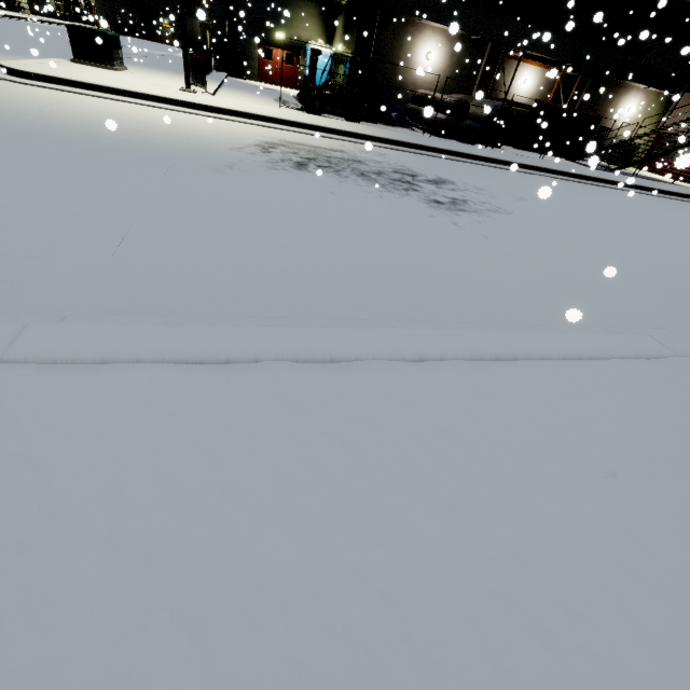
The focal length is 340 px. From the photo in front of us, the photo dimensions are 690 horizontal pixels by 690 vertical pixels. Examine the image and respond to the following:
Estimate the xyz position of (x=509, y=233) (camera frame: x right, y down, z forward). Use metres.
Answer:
(3.05, -2.07, 6.39)

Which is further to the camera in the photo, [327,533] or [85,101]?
[85,101]

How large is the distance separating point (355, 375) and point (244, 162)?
646cm

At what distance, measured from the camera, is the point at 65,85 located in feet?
31.3

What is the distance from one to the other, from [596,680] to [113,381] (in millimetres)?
2372

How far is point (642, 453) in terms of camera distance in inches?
82.7

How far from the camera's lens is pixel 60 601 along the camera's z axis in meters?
1.10

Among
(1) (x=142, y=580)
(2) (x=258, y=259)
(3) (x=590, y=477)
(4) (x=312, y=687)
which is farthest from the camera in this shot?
(2) (x=258, y=259)

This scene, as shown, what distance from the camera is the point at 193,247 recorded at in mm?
3695

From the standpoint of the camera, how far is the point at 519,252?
5.61 meters

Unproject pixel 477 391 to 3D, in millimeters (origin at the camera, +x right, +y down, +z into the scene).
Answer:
(872, 310, 2277)

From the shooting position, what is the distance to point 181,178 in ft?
17.8

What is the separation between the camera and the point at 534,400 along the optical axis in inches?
90.7

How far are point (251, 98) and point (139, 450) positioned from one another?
18.6m

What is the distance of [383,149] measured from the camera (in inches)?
461

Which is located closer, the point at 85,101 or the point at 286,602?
the point at 286,602

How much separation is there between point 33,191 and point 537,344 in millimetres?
5646

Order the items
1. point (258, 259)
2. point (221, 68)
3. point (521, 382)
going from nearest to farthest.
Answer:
point (521, 382) < point (258, 259) < point (221, 68)

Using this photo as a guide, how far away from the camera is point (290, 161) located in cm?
776

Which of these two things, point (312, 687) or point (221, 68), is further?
point (221, 68)

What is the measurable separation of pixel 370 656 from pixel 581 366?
2574 mm

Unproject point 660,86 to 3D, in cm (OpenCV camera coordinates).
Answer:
(2089, -1711, 2286)

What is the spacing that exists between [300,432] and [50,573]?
3.33 feet
